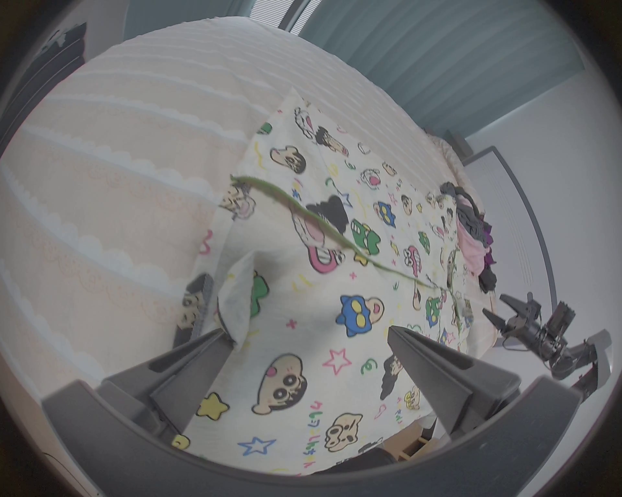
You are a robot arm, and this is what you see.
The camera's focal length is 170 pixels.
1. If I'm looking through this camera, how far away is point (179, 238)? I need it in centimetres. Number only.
10.3
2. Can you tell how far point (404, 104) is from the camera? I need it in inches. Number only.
41.0
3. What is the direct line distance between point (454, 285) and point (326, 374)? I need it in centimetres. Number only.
41.5
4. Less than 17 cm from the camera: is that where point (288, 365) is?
Yes
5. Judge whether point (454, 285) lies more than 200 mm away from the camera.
Yes
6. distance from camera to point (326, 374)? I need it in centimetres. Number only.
12.2
